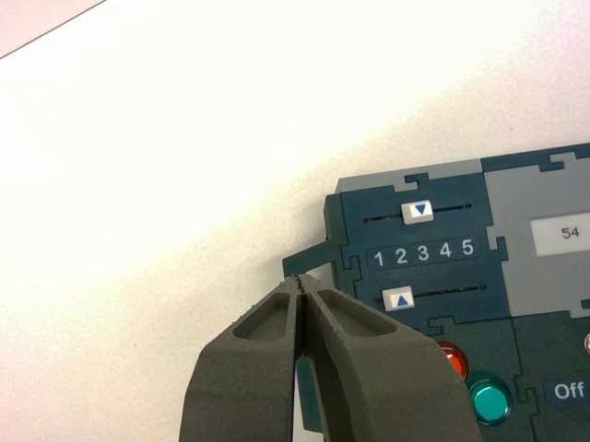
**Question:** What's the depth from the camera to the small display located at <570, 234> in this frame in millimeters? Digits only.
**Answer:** 278

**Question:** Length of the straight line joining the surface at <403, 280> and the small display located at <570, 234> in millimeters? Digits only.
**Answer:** 116

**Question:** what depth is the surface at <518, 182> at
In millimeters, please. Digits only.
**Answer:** 283

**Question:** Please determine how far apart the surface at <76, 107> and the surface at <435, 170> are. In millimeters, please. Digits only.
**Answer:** 351

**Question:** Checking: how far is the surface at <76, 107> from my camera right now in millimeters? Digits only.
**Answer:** 397

